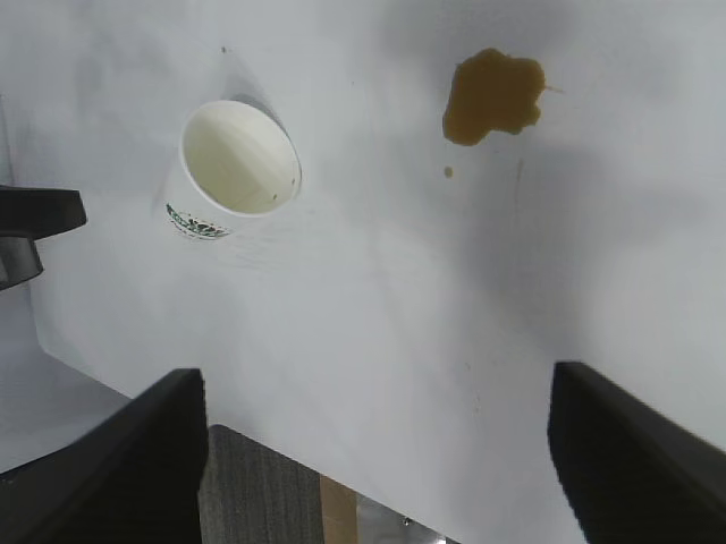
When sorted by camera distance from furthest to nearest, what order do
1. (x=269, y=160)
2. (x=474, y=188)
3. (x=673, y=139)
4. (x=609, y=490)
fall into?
(x=269, y=160) → (x=474, y=188) → (x=673, y=139) → (x=609, y=490)

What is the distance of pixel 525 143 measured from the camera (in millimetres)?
305

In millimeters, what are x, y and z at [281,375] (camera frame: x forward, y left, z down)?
(449, 68, 86)

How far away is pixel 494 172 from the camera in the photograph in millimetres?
318

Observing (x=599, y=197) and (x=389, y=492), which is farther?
(x=389, y=492)

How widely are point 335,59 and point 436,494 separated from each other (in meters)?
0.288

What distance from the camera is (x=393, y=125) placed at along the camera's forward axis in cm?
35.1

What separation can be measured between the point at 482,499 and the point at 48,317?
53.5cm

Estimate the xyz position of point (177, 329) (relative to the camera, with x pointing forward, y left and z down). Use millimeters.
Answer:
(518, 171, 58)

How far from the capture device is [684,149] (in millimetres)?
264

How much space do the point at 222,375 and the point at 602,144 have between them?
0.351 m

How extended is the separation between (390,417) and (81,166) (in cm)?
40.2

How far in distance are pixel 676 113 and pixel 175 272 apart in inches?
15.65

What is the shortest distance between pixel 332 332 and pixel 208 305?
13.4 centimetres

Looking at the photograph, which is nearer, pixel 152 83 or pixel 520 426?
pixel 520 426

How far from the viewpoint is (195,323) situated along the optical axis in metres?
0.501

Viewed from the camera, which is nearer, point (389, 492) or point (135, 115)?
point (389, 492)

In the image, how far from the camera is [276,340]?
44.5 cm

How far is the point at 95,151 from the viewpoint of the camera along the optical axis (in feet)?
1.819

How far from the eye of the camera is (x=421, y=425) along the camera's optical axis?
379 mm

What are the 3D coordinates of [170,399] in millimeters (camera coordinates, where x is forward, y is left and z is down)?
(103, 35, 24)

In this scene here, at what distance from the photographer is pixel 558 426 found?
4.59 inches

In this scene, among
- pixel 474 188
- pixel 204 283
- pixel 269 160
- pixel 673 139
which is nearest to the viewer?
pixel 673 139
